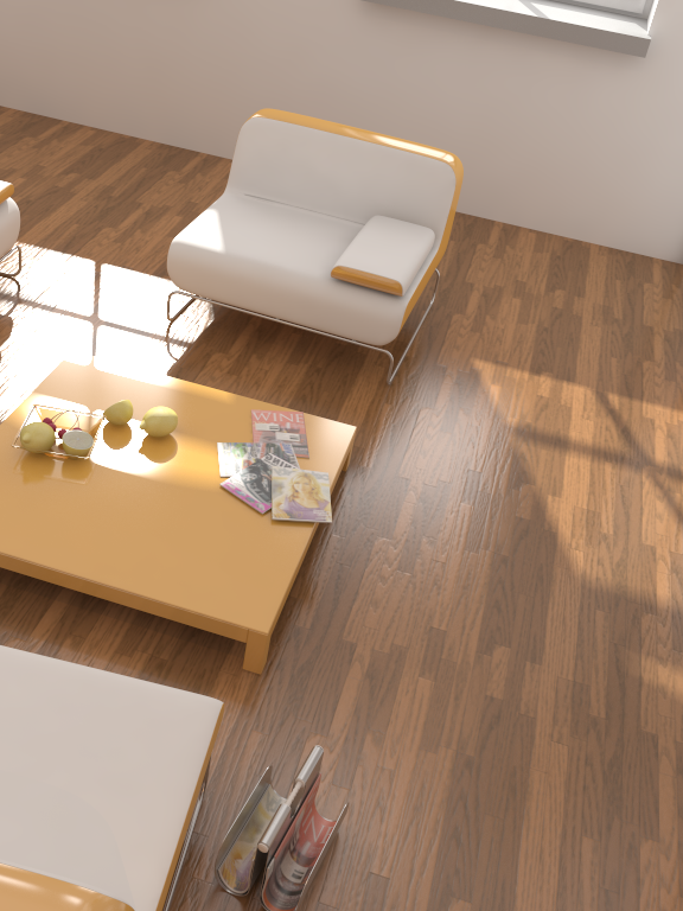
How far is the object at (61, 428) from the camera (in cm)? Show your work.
Edges: (20, 428), (97, 436)
Real size ≈ 22.9 cm
Size in the image = √((97 - 20)² + (436 - 428)²) = 77 px
Focal length ≈ 1050 px
Depth = focal length × real size / size in the image = 1050 × 22.9 / 77 = 312.3 cm
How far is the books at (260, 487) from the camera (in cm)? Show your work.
Edges: (278, 456), (246, 504)
Real size ≈ 17.1 cm
Size in the image = √((278 - 246)² + (504 - 456)²) = 58 px
Depth = focal length × real size / size in the image = 1050 × 17.1 / 58 = 309.6 cm
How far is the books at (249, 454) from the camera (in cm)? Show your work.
Edges: (218, 463), (296, 456)
Real size ≈ 23.6 cm
Size in the image = √((296 - 218)² + (463 - 456)²) = 78 px
Depth = focal length × real size / size in the image = 1050 × 23.6 / 78 = 317.7 cm
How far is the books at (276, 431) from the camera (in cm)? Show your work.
Edges: (252, 433), (306, 433)
Real size ≈ 17.1 cm
Size in the image = 306 - 252 = 54 px
Depth = focal length × real size / size in the image = 1050 × 17.1 / 54 = 332.5 cm
